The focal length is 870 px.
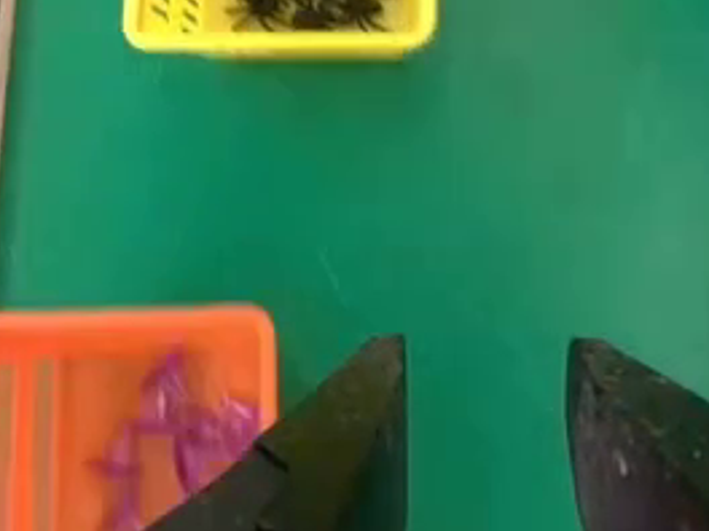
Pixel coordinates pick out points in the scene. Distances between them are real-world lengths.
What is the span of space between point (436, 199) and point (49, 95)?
174mm

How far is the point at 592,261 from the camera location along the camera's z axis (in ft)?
1.129

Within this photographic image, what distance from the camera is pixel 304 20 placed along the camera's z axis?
1.183 feet

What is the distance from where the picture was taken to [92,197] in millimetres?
376

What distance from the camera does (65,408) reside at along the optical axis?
0.360 metres

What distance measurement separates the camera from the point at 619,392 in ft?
0.284

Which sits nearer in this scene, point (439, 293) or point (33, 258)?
point (439, 293)

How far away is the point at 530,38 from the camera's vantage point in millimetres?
355

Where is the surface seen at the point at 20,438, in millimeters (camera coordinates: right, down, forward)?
(-126, 65, 340)

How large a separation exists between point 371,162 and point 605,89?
101mm

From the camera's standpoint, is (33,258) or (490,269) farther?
(33,258)

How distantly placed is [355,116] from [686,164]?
136 mm

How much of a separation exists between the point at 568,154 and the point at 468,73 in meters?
0.053

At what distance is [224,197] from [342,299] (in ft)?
0.216

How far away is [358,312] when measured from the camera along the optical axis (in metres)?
0.356

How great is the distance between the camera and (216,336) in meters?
0.324

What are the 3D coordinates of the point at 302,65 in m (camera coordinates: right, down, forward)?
(-0.022, -0.085, 0.368)

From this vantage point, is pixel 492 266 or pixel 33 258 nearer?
pixel 492 266

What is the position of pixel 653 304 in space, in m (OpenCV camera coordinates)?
(0.119, 0.015, 0.339)

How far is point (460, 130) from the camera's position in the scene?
35.6 centimetres

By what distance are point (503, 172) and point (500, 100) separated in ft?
0.100
